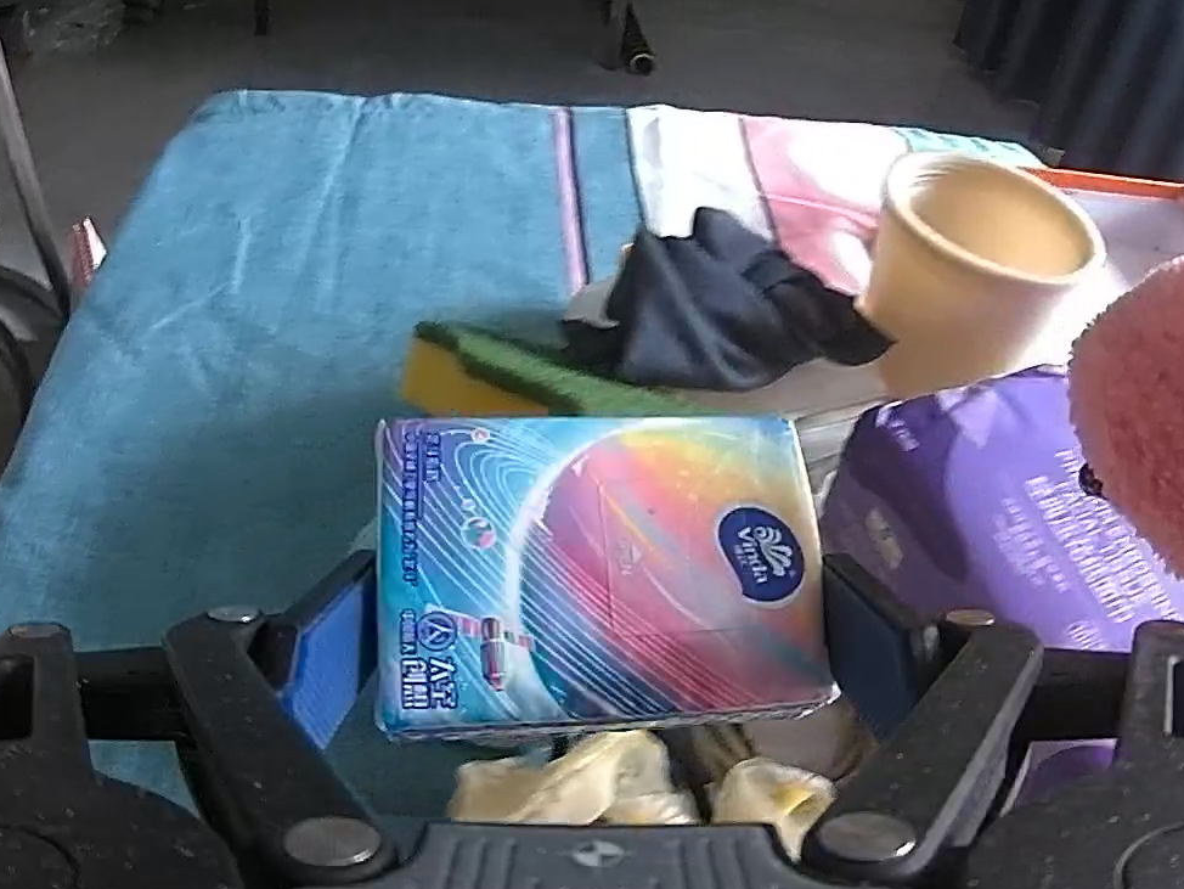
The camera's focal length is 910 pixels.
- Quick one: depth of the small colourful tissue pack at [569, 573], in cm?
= 13.0
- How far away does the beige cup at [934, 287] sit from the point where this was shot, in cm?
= 29.6
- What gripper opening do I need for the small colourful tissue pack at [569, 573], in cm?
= 6.6
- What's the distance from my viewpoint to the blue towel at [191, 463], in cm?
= 32.1
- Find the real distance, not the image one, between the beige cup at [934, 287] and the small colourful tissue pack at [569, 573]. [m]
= 0.211
